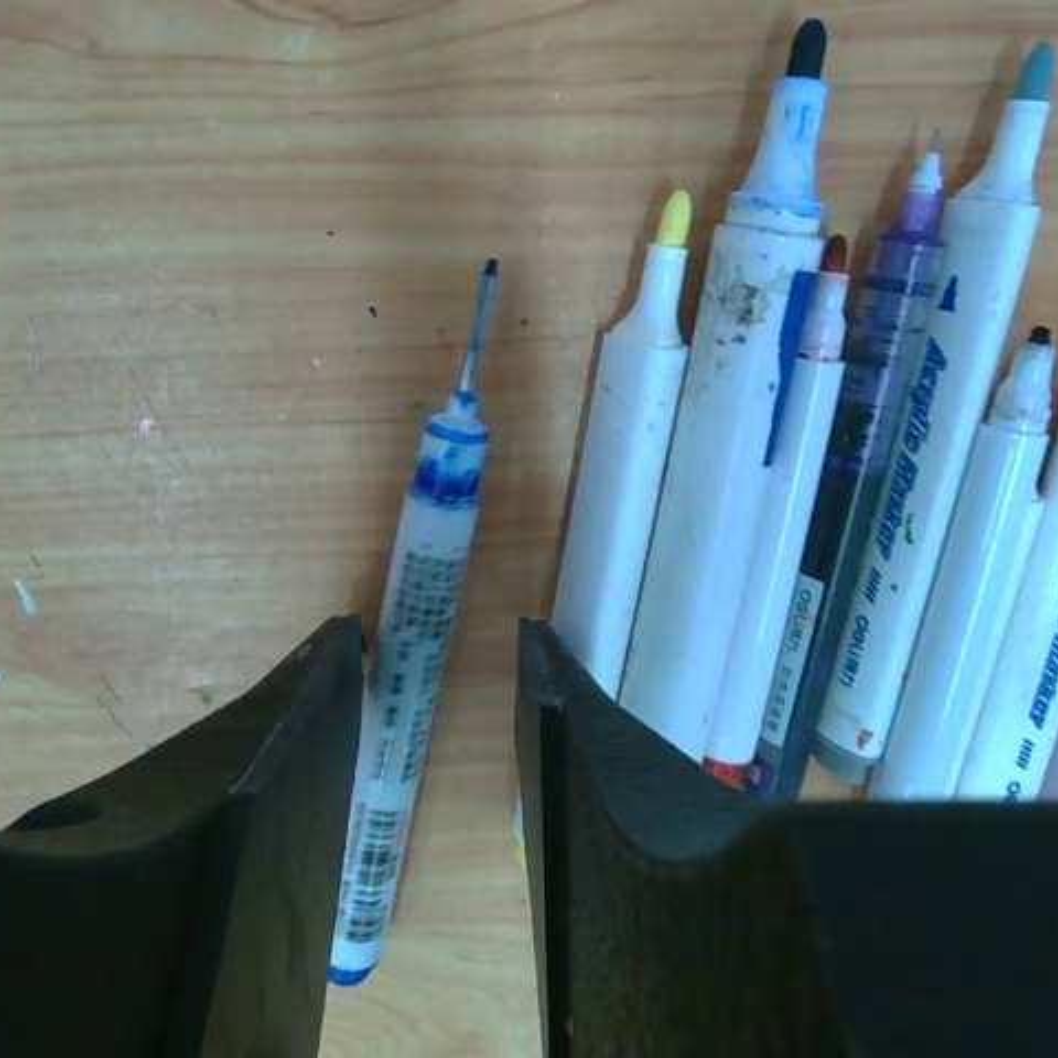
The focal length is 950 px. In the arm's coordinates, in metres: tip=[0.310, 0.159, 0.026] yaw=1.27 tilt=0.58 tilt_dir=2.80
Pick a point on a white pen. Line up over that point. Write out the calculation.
White pen: pixel (1001, 505)
Where the gripper would land: (438, 647)
Error right in the picture ≈ 0.083 m
Error up in the picture ≈ 0.025 m
Picture right, in the arm's axes = (cos(yaw), sin(yaw)) = (cos(1.27), sin(1.27)) = (0.296, 0.955)
Picture up, in the arm's axes = (-sin(yaw), cos(yaw)) = (-0.955, 0.296)
Move = error right × picture right + error up × picture up = 0.083 × (0.296, 0.955) + 0.025 × (-0.955, 0.296) = (0.001, 0.087) m
Target = tip + move = (0.310, 0.159) + (0.001, 0.087) = (0.311, 0.246) m
Length of the move = √(0.001² + 0.087²) = 0.087 m
Lined up before moving (within 0.02 m)? 0.087 ≥ 0.02, so no
